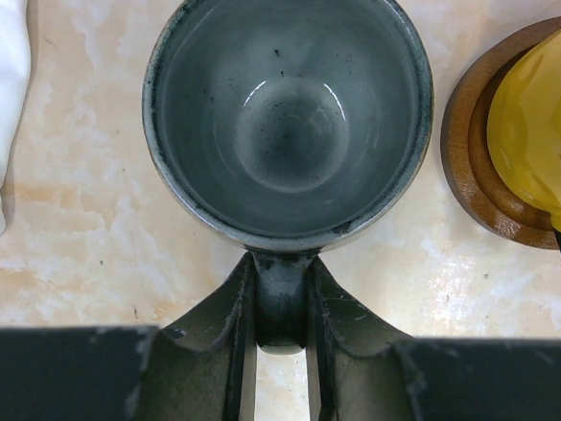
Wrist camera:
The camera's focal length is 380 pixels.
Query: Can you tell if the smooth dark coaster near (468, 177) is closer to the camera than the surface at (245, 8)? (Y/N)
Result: N
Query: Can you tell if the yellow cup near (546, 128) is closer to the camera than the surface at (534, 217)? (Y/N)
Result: Y
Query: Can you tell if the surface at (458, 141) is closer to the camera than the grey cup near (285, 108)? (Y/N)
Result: N
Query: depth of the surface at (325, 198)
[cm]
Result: 12.8
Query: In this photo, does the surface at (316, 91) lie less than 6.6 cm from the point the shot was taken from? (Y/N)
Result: N
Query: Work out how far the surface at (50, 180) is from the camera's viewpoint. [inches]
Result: 8.1
